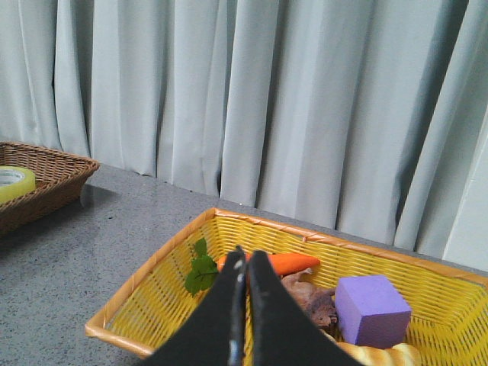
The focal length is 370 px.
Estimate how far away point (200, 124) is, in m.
0.73
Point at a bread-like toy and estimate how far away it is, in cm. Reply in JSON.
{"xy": [381, 355], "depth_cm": 36.5}
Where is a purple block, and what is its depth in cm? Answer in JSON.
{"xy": [372, 308], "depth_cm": 40.0}
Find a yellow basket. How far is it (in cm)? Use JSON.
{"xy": [145, 290], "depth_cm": 40.3}
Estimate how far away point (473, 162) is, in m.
0.61
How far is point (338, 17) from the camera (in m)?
0.59
